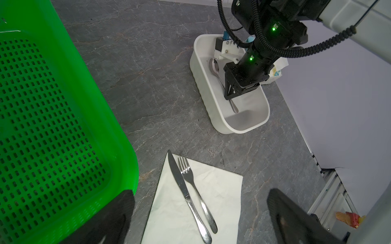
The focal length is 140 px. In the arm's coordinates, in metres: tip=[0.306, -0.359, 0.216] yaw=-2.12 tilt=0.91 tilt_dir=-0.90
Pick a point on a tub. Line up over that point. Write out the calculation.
Tub: at (211, 114)
Spot straight below the gripper: (154, 185)
Error right in the image ≈ 0.116 m
Error up in the image ≈ 0.147 m
Image right, in the arm's axes = (cos(yaw), sin(yaw)) = (cos(-2.12), sin(-2.12)) = (-0.522, -0.853)
Image up, in the arm's axes = (-sin(yaw), cos(yaw)) = (0.853, -0.522)
Move = error right × image right + error up × image up = 0.116 × (-0.522, -0.853) + 0.147 × (0.853, -0.522) = (0.065, -0.176) m
Goal = tip + move = (0.306, -0.359) + (0.065, -0.176) = (0.371, -0.535) m
Distance to move = √(0.065² + (-0.176)²) = 0.188 m
Already lined up (within 0.02 m)? 0.188 ≥ 0.02, so no
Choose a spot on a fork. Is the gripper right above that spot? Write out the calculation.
Fork: at (189, 179)
Spot straight below the gripper: (154, 185)
Error right in the image ≈ 0.071 m
Error up in the image ≈ 0.010 m
Image right, in the arm's axes = (cos(yaw), sin(yaw)) = (cos(-2.12), sin(-2.12)) = (-0.522, -0.853)
Image up, in the arm's axes = (-sin(yaw), cos(yaw)) = (0.853, -0.522)
Move = error right × image right + error up × image up = 0.071 × (-0.522, -0.853) + 0.010 × (0.853, -0.522) = (-0.029, -0.066) m
Goal = tip + move = (0.306, -0.359) + (-0.029, -0.066) = (0.277, -0.425) m
Distance to move = √((-0.029)² + (-0.066)²) = 0.072 m
Lined up (within 0.02 m)? 0.072 ≥ 0.02, so no
